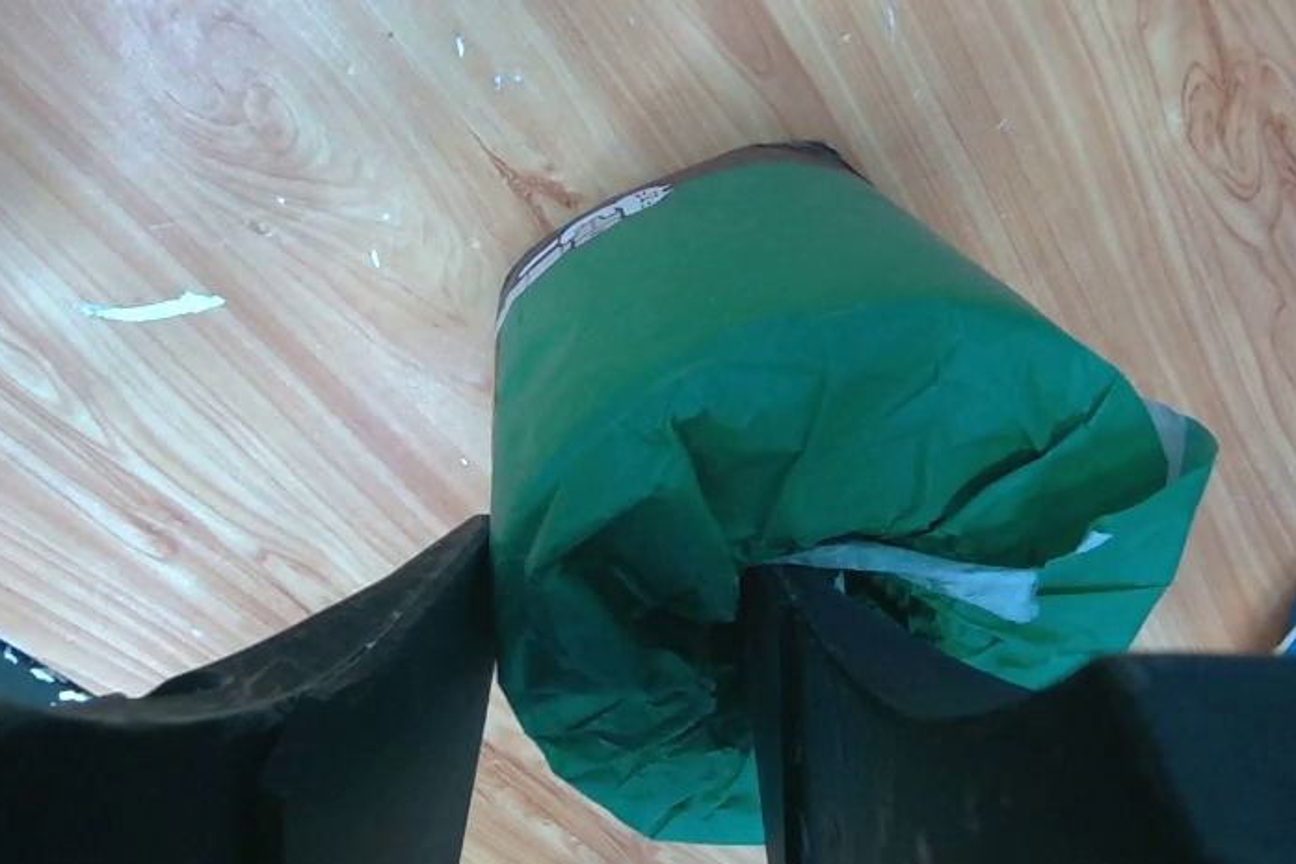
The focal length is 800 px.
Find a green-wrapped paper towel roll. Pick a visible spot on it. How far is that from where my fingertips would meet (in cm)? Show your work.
Where the fingertips would meet: at (618, 538), depth ≈ 14.9 cm
Green-wrapped paper towel roll: at (787, 389), depth ≈ 10.0 cm
Forward = object depth − fingertip depth = 10.0 − 14.9 = -4.9 cm
Right of the fingertips ≈ 2.3 cm
Down from the fingertips ≈ -2.5 cm
Total distance = √(forward² + right² + down²) = √((-4.9)² + 2.3² + (-2.5)²) = 6.0 cm
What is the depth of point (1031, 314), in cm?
10.4
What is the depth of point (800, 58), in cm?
19.4
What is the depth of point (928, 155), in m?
0.209
